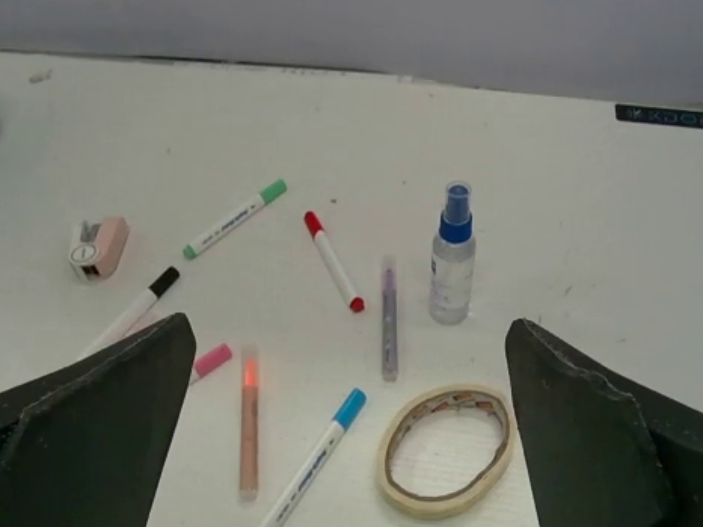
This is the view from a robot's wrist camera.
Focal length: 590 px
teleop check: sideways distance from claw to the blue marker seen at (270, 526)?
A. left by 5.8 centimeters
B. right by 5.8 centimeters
A. left by 5.8 centimeters
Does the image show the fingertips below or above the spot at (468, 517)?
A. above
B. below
A. above
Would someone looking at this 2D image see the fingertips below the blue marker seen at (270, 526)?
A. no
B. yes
A. no
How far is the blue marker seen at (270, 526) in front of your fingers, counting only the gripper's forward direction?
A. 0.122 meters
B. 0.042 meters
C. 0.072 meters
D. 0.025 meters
D. 0.025 meters
